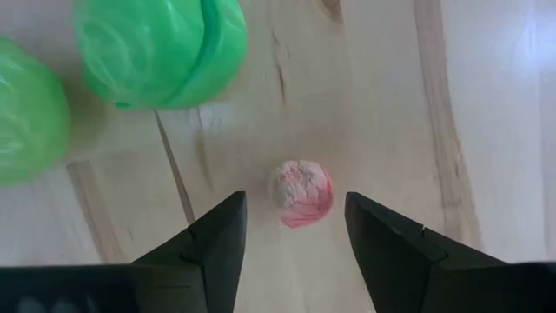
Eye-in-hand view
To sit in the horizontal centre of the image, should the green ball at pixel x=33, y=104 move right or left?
right
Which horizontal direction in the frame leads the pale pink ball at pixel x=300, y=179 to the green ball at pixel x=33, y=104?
left
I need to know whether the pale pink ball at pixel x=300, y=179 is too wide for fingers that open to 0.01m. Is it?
yes
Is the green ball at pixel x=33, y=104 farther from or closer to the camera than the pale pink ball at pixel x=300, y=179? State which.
closer
